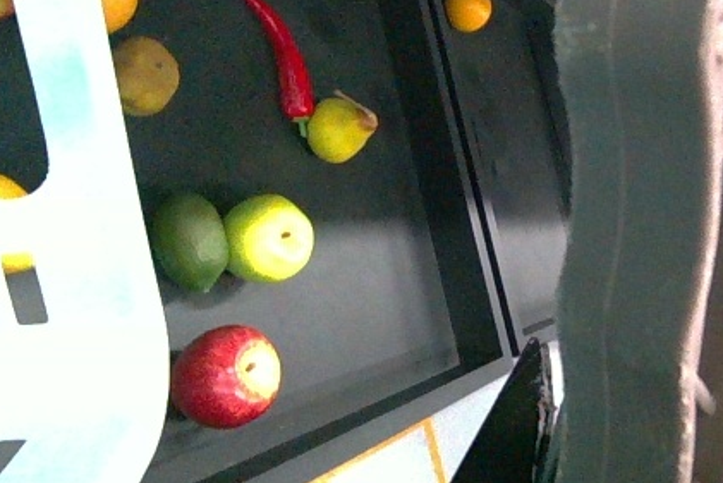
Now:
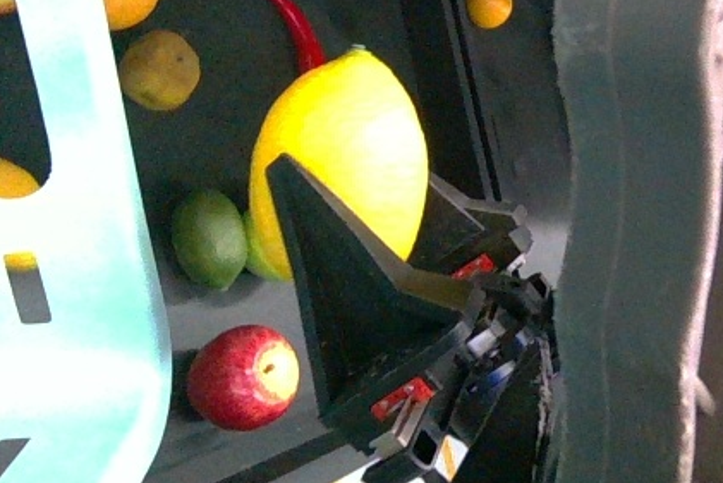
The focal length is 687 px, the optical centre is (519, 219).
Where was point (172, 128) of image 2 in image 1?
[151, 132]
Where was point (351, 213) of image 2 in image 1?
moved
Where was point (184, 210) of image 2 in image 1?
[165, 213]
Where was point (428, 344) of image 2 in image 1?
moved
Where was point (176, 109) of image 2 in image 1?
[154, 114]
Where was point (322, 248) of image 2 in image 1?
moved
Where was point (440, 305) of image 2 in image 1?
moved
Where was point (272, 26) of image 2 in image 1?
[251, 32]
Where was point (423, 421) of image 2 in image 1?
moved
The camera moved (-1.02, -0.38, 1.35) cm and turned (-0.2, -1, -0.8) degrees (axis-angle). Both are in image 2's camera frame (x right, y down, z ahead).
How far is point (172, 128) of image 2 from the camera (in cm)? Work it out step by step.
Same point in image 1: (151, 132)
Lens distortion: small
With the camera's turn undone = (151, 132) rotated by (0.2, 1, 0.8) degrees = (167, 125)
Disparity in x = 167 - 172 = -5 px, too small to triangulate
Depth by eye: about 57.1 cm
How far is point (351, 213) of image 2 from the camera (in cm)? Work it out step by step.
Same point in image 1: it moved, so can't triangulate
Depth by eye: about 20.6 cm
